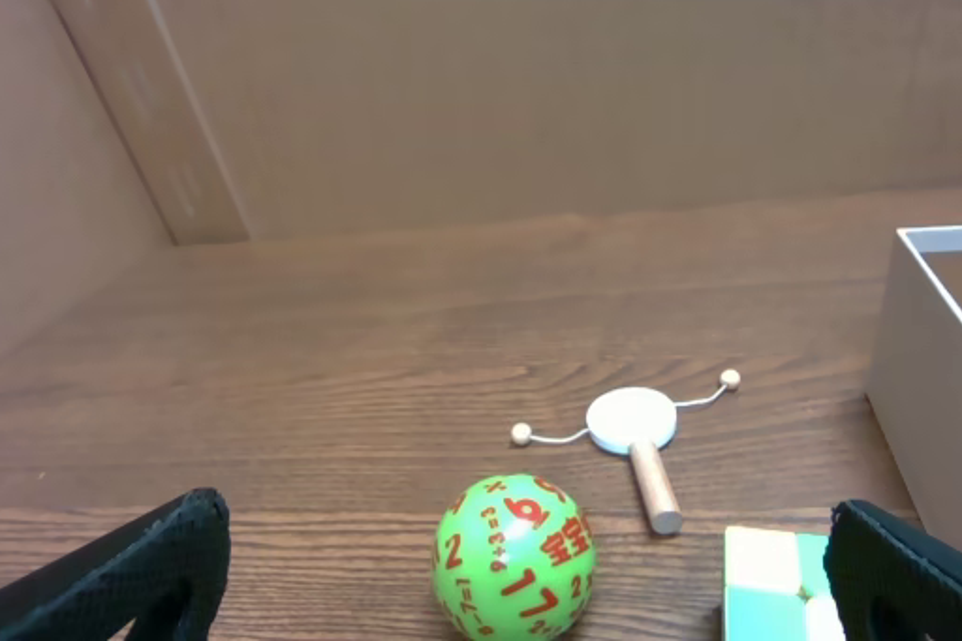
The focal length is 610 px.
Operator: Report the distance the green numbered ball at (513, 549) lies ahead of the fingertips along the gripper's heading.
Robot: 8.6 centimeters
